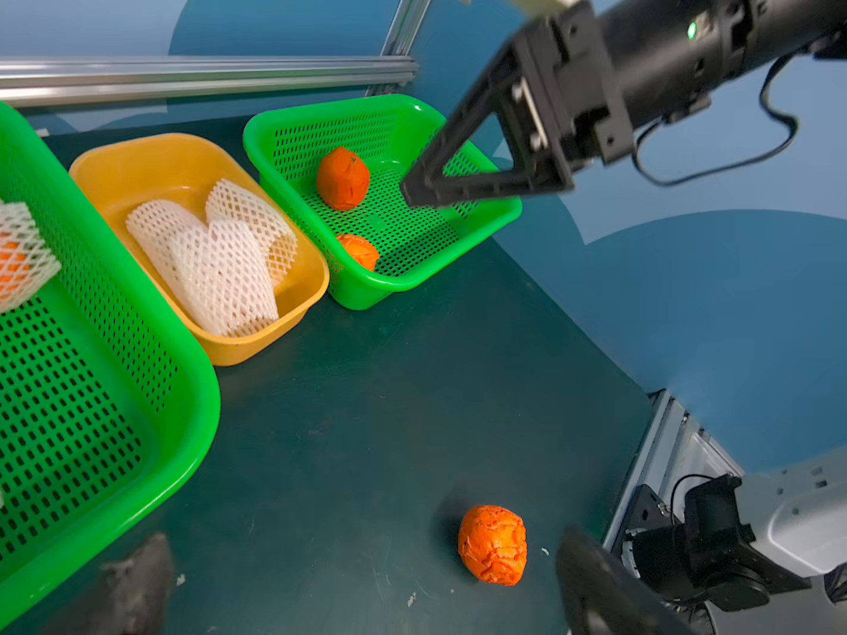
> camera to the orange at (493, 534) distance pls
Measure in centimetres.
It's roughly 34.6 cm from the lens.
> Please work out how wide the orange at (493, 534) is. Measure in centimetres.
The orange at (493, 534): about 5.9 cm.
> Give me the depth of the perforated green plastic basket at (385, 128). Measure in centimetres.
Approximately 61.2 cm.
